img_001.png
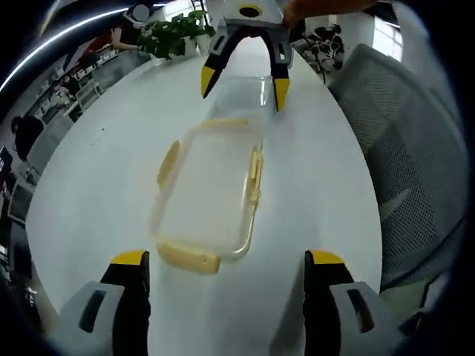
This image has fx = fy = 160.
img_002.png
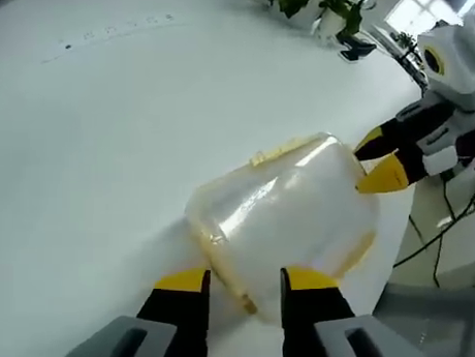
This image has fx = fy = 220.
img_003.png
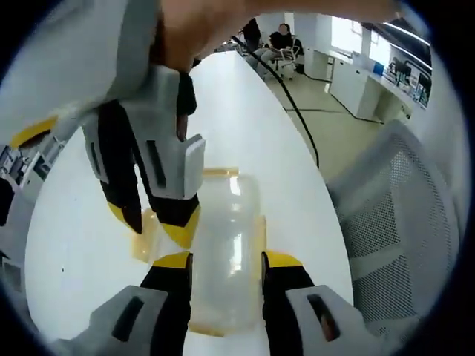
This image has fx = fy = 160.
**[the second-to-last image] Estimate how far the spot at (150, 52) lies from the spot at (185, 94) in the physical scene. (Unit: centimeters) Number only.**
10.8

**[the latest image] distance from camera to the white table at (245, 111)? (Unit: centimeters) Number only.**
38.0

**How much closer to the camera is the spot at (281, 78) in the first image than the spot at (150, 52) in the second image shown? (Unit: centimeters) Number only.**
9.6

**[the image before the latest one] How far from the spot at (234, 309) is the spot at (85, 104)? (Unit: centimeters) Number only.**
26.8

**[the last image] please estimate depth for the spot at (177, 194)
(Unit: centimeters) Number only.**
7.6

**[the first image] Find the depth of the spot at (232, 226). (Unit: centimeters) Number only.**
14.7

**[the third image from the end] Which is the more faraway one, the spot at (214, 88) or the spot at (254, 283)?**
spot at (214, 88)

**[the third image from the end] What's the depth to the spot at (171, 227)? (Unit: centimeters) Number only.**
15.2

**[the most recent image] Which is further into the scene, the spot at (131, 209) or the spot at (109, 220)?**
spot at (109, 220)

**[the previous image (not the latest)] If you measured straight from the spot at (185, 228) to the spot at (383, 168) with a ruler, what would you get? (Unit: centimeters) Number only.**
18.2

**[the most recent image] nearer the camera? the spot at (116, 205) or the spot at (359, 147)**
spot at (116, 205)

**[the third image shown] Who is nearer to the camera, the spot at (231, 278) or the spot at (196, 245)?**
spot at (231, 278)

